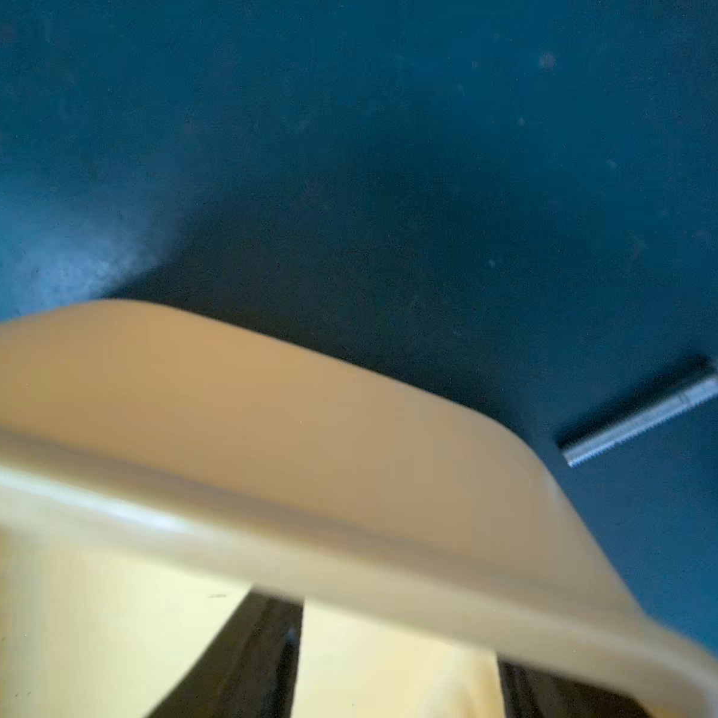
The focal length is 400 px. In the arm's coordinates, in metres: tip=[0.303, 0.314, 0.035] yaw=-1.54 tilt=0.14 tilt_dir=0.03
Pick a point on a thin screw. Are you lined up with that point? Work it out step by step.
Thin screw: pixel (717, 382)
Going straight down, the gripper lands at: (387, 515)
Offset right in the image ≈ 0.079 m
Offset up in the image ≈ 0.041 m
Image right, in the arm's axes = (cos(yaw), sin(yaw)) = (cos(-1.54), sin(-1.54)) = (0.031, -1.000)
Image up, in the arm's axes = (-sin(yaw), cos(yaw)) = (1.000, 0.031)
Move = offset right * image right + offset up * image up = 0.079 * (0.031, -1.000) + 0.041 * (1.000, 0.031) = (0.043, -0.078) m
New position = tip + move = (0.303, 0.314) + (0.043, -0.078) = (0.346, 0.236) m
Length of the move = sqrt(0.043^2 + (-0.078)^2) = 0.089 m
Lined up (within 0.02 m)? 0.089 >= 0.02, so no
